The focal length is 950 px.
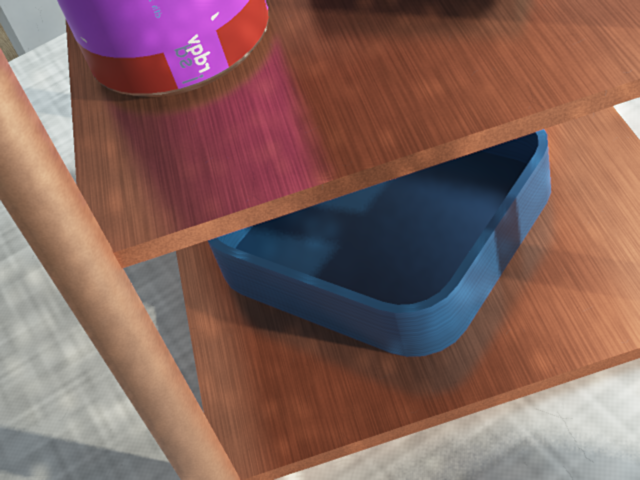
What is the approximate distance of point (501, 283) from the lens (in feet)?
1.47

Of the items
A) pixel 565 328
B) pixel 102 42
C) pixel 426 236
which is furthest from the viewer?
pixel 426 236

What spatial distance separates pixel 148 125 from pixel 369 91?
8.2cm

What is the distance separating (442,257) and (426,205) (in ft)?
0.12

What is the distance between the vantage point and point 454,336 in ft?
1.40

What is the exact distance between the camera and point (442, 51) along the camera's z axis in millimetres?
337

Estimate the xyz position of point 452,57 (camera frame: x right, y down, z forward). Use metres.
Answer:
(0.047, -0.064, 0.334)

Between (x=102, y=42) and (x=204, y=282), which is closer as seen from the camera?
(x=102, y=42)

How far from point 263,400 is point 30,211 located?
0.618 feet

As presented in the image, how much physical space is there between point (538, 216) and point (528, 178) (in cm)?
3.3

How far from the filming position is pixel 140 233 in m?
0.31

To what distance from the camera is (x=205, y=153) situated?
1.075 ft

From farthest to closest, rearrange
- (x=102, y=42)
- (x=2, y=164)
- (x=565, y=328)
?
(x=565, y=328) > (x=102, y=42) > (x=2, y=164)

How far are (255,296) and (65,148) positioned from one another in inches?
8.39

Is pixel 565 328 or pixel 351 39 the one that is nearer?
pixel 351 39

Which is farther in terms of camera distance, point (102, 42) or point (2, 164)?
point (102, 42)

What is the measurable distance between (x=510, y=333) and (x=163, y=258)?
7.85 inches

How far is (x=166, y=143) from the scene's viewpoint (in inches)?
13.25

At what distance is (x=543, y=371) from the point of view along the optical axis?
409mm

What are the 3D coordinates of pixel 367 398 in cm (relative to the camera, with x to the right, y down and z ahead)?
(2.1, 7.0, 42.0)

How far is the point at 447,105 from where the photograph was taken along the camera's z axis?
1.038 feet

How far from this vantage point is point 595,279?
1.433 ft

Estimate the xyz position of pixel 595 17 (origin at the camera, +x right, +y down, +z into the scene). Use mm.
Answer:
(96, -78, 331)
